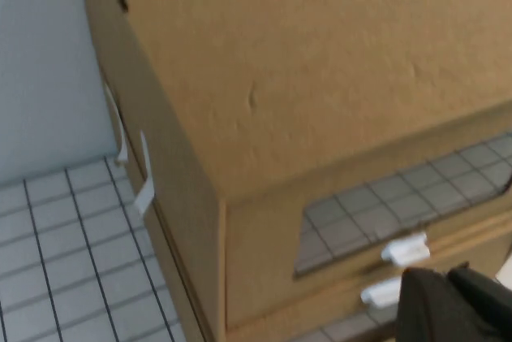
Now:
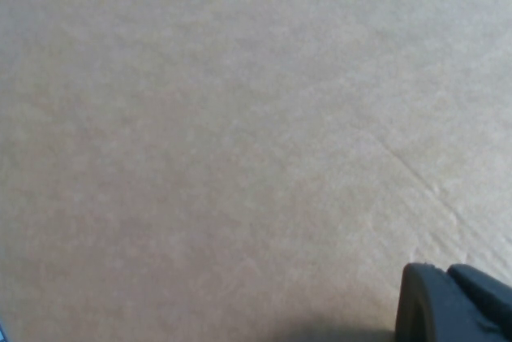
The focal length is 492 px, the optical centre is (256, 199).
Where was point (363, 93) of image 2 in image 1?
out of view
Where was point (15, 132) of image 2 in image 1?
out of view
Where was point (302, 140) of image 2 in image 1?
out of view
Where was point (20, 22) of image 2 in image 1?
out of view
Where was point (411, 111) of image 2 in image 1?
out of view
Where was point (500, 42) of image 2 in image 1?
out of view
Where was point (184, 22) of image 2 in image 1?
out of view
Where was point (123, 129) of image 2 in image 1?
out of view
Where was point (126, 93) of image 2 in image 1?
out of view
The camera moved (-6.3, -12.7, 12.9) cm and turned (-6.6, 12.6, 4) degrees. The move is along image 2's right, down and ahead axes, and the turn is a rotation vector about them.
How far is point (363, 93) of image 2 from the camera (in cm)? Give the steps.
In image 1: out of view, so can't triangulate
Depth ≈ 13.0 cm
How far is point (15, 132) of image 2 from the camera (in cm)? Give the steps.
In image 1: out of view, so can't triangulate
Depth ≈ 11.0 cm
